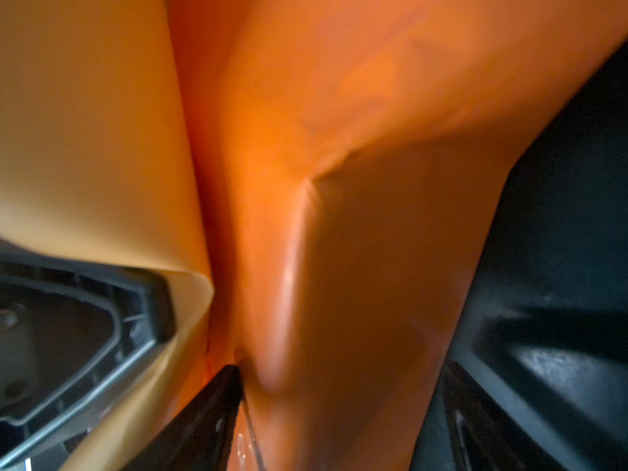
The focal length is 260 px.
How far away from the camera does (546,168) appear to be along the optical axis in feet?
0.233

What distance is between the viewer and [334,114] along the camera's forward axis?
0.049 meters

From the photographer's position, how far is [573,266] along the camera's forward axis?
0.069 metres

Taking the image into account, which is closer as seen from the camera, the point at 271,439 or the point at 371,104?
the point at 371,104

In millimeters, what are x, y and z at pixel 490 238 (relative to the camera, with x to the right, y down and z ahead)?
(62, 1, 87)

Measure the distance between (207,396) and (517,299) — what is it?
10.1 centimetres

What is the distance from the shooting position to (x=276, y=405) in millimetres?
79

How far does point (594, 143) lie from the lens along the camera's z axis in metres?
0.062

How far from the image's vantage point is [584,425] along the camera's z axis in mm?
73

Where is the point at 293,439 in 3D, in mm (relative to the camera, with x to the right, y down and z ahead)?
(-6, 58, 83)

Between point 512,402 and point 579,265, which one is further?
point 512,402

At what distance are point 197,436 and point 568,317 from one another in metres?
0.107

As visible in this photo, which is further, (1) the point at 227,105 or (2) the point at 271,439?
(2) the point at 271,439

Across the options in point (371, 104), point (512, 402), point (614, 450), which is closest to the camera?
point (371, 104)

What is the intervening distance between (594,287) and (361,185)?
7.4 centimetres

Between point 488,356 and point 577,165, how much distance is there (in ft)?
0.221

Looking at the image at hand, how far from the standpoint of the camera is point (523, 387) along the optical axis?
0.086 meters

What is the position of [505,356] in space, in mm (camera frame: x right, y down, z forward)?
(68, 40, 89)

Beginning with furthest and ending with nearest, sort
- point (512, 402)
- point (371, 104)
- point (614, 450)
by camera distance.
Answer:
1. point (512, 402)
2. point (614, 450)
3. point (371, 104)

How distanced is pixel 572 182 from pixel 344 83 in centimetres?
7.0

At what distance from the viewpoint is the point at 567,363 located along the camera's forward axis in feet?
0.242

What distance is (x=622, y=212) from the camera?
0.060 m

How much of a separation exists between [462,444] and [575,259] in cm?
6.1
